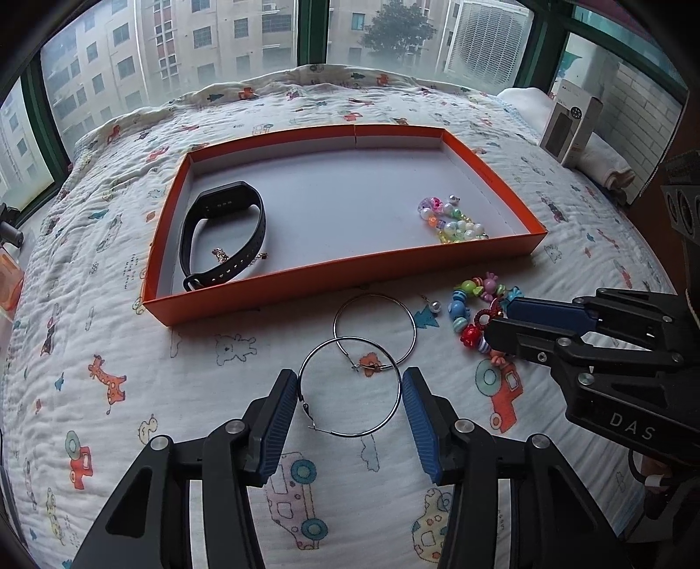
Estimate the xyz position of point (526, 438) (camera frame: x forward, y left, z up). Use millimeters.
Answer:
(125, -108, -82)

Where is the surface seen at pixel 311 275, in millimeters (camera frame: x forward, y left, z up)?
(148, 22, 16)

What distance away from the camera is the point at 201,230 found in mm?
193

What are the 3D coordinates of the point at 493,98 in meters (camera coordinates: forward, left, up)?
(0.468, -0.368, 0.534)

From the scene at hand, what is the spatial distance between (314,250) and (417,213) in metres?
0.096

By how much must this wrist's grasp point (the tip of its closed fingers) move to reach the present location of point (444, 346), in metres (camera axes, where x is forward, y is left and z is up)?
(0.025, -0.057, 0.009)

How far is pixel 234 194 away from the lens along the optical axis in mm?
189

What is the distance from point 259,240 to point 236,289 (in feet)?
0.155

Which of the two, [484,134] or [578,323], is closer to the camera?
[578,323]

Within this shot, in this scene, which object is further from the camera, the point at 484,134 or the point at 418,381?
the point at 484,134

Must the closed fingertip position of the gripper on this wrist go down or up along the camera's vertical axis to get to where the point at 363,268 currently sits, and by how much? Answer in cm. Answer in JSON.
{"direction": "up", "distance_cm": 5.6}

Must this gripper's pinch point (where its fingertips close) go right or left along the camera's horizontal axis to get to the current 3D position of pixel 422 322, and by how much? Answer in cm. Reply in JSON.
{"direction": "right", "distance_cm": 4.5}

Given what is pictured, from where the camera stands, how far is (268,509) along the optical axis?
0.334 feet

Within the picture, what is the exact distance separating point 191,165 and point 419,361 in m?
0.286

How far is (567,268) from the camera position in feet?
0.673

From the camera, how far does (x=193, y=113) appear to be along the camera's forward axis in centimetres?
32.9

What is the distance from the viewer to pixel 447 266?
0.597ft

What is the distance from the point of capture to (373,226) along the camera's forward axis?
20.4cm

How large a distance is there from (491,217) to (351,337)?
0.185 meters

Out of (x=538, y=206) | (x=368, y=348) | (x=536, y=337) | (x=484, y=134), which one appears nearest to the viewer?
(x=536, y=337)

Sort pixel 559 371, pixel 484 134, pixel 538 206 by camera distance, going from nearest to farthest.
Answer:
pixel 559 371, pixel 538 206, pixel 484 134

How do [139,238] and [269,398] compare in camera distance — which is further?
[139,238]

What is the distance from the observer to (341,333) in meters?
0.156

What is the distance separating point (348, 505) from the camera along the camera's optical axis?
0.350 ft

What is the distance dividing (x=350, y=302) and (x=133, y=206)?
0.890 ft

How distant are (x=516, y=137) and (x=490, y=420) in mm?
534

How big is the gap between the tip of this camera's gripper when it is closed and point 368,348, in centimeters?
2.6
